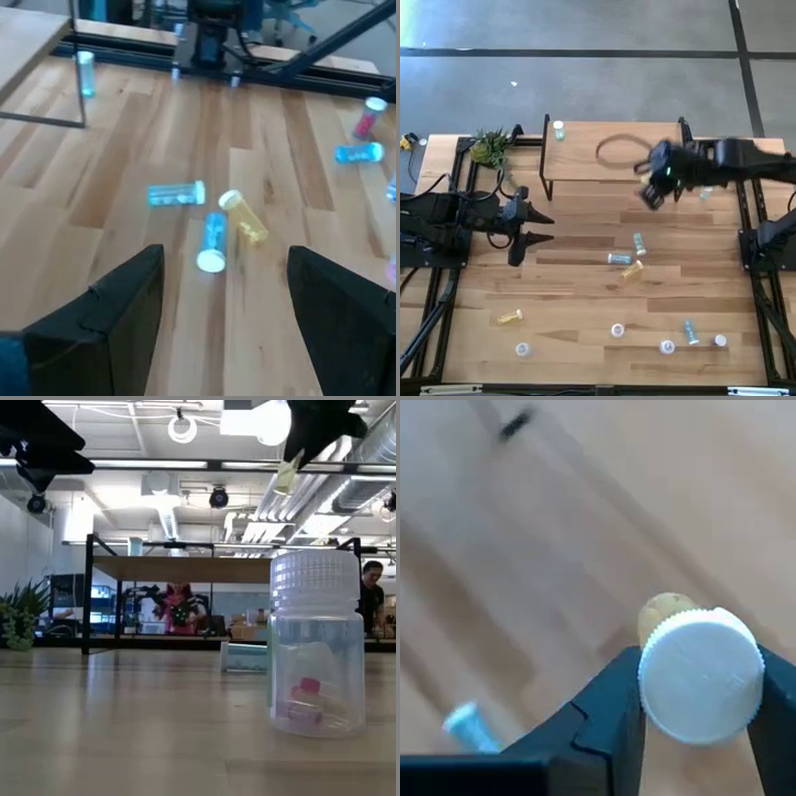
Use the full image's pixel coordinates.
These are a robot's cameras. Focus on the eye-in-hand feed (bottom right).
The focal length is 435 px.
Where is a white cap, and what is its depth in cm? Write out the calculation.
Pixel: (697, 673)
Edge pixels: (700, 607), (700, 744)
Apparent size = 744 - 607 = 137 px
Real size ≈ 2.7 cm
Depth = focal length * real size / apparent size = 435 * 2.7 / 137 = 8.6 cm
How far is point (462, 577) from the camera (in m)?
0.390
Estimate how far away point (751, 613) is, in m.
0.386
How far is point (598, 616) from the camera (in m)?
0.383
